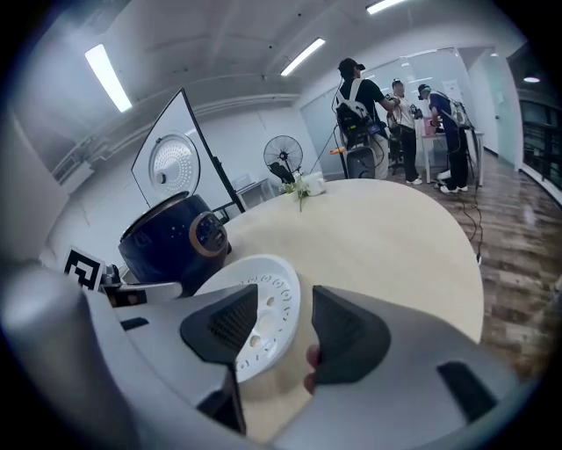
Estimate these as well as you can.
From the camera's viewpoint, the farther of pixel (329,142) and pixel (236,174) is pixel (329,142).
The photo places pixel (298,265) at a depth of 0.25 m.
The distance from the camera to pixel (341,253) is 0.23 m.
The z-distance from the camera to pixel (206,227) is 0.28 m.
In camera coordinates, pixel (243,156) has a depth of 2.98 m.
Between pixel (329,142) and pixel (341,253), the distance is 4.11 m.
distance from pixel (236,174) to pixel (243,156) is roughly 0.49 m
